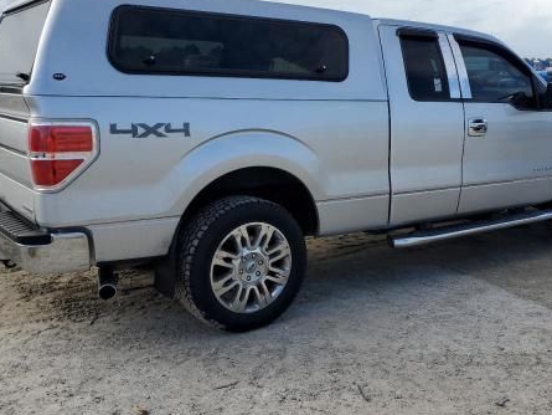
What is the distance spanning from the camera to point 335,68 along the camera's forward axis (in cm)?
423

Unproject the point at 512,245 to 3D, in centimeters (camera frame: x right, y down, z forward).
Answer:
(222, 35, 599)

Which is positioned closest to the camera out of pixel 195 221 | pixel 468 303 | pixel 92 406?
pixel 92 406

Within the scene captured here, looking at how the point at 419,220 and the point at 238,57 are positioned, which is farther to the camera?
the point at 419,220

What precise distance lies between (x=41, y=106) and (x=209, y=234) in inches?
43.6

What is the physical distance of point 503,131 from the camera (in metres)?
5.10

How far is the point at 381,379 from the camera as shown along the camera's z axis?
337 cm

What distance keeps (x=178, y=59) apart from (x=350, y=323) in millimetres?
1932

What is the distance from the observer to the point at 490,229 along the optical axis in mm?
5056

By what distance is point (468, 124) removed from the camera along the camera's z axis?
4.83 metres

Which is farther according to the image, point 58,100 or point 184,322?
point 184,322

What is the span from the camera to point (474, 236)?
20.9 ft

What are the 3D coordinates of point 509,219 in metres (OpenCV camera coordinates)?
(1.93, 0.10, 5.30)

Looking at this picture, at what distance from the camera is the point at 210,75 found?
147 inches

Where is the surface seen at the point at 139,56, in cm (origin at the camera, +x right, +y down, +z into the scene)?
(-73, -81, 354)

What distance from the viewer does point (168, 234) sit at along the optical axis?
12.1 feet

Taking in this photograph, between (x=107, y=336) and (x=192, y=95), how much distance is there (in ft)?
5.06

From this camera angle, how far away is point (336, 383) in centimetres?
334

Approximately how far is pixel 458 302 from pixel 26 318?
2863mm

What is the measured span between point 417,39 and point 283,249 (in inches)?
75.2

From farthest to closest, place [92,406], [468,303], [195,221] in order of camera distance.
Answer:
[468,303]
[195,221]
[92,406]

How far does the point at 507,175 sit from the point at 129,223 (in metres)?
3.18

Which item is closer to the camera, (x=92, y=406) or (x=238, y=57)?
(x=92, y=406)
